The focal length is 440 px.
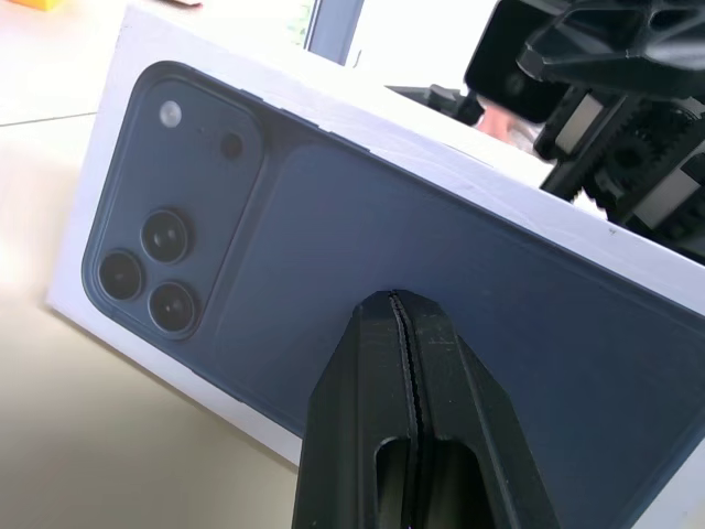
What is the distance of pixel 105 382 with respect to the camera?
0.125 meters

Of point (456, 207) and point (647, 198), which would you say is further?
point (647, 198)

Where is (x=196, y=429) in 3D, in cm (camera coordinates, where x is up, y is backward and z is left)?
(-4.6, -12.2, 4.4)

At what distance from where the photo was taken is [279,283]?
10.9 centimetres

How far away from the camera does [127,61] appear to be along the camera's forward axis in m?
0.112

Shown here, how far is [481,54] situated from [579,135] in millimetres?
51

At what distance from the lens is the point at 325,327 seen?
0.353 feet

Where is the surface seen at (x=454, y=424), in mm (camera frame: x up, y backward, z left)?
(-22, -59, -14)

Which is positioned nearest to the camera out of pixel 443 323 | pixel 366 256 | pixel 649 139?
pixel 443 323

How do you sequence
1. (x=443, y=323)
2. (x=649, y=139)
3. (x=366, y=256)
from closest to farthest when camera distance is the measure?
1. (x=443, y=323)
2. (x=366, y=256)
3. (x=649, y=139)

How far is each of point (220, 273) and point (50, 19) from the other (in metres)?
0.363

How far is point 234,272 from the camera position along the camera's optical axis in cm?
11.3

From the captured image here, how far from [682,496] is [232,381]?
0.360 ft

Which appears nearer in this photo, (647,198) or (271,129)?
(271,129)

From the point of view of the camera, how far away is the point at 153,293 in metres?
0.122

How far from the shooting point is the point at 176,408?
12.5 centimetres

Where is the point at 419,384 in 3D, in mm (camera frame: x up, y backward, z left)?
(-17, -65, -10)

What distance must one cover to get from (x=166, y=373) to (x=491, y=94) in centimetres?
15.4

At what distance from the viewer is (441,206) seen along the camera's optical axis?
9.8cm

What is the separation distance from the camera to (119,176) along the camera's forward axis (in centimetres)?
11.9

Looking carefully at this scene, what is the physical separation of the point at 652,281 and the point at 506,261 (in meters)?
0.029

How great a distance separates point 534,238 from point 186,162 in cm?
8.8

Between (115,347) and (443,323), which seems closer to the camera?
(443,323)
